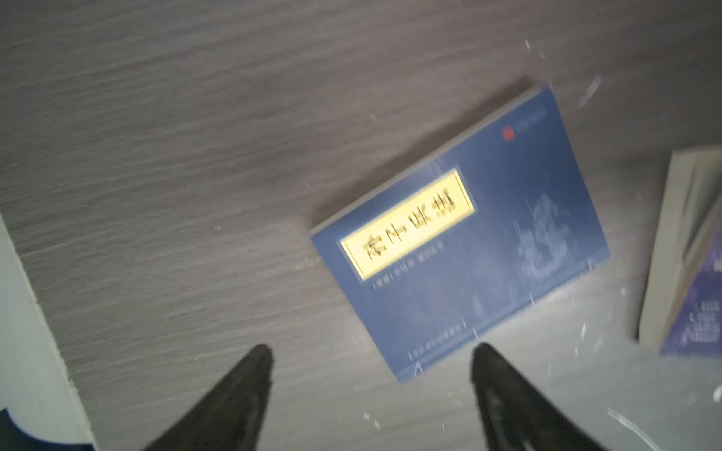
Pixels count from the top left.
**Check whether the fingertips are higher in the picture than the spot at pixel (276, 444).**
Yes.

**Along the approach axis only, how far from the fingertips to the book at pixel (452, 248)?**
Roughly 91 mm ahead of the tips.

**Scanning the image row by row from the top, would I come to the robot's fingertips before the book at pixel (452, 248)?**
No.

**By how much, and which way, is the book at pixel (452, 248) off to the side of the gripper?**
My estimate is 61 mm to the right.

